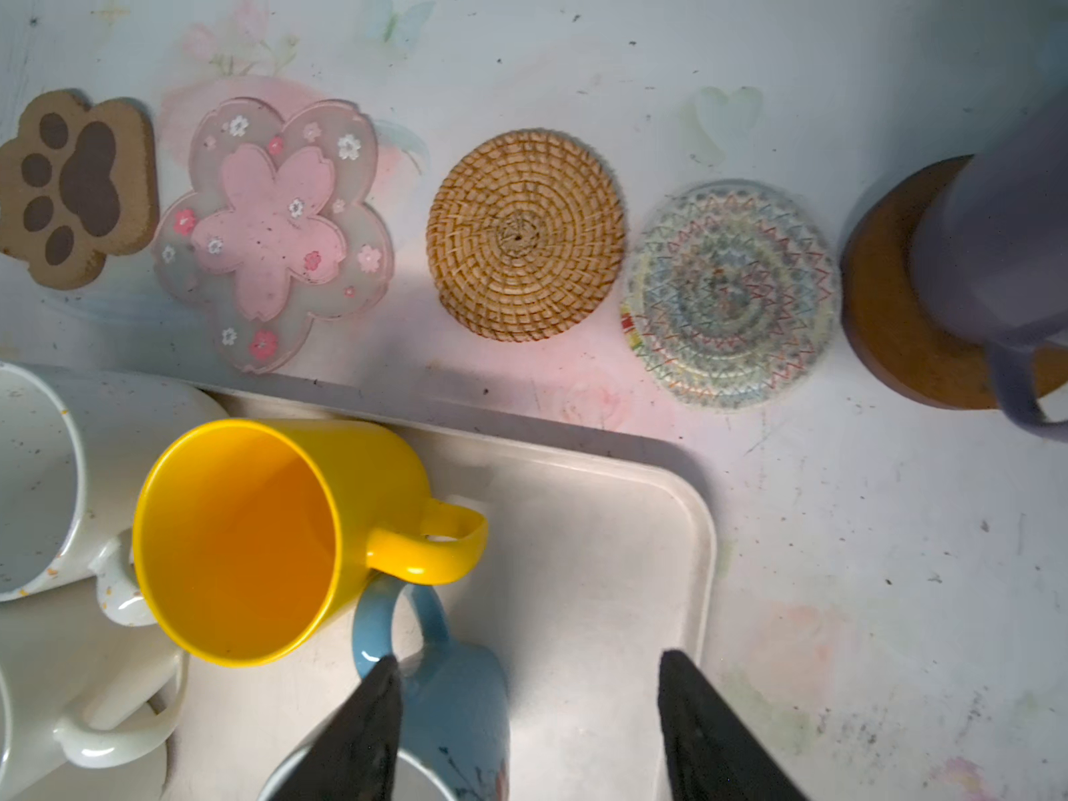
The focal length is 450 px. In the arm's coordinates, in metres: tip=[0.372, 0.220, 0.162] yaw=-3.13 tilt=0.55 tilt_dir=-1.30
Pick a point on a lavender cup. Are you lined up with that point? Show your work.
Lavender cup: pixel (1040, 228)
Spot straight below the gripper: (566, 537)
Offset right in the picture ≈ 0.156 m
Offset up in the picture ≈ 0.110 m
Picture right, in the arm's axes = (cos(yaw), sin(yaw)) = (cos(-3.13), sin(-3.13)) = (-1.000, -0.012)
Picture up, in the arm's axes = (-sin(yaw), cos(yaw)) = (0.012, -1.000)
Move = offset right · picture right + offset up · picture up = 0.156 · (-1.000, -0.012) + 0.110 · (0.012, -1.000) = (-0.155, -0.112) m
Goal = tip + move = (0.372, 0.220) + (-0.155, -0.112) = (0.217, 0.108) m
Length of the move = √((-0.155)² + (-0.112)²) = 0.191 m
Lined up (within 0.02 m)? 0.191 ≥ 0.02, so no
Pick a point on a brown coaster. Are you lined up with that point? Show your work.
Brown coaster: pixel (893, 325)
Spot straight below the gripper: (566, 537)
Offset right in the picture ≈ 0.156 m
Offset up in the picture ≈ 0.099 m
Picture right, in the arm's axes = (cos(yaw), sin(yaw)) = (cos(-3.13), sin(-3.13)) = (-1.000, -0.012)
Picture up, in the arm's axes = (-sin(yaw), cos(yaw)) = (0.012, -1.000)
Move = offset right · picture right + offset up · picture up = 0.156 · (-1.000, -0.012) + 0.099 · (0.012, -1.000) = (-0.155, -0.101) m
Goal = tip + move = (0.372, 0.220) + (-0.155, -0.101) = (0.217, 0.119) m
Length of the move = √((-0.155)² + (-0.101)²) = 0.185 m
Lined up (within 0.02 m)? 0.185 ≥ 0.02, so no
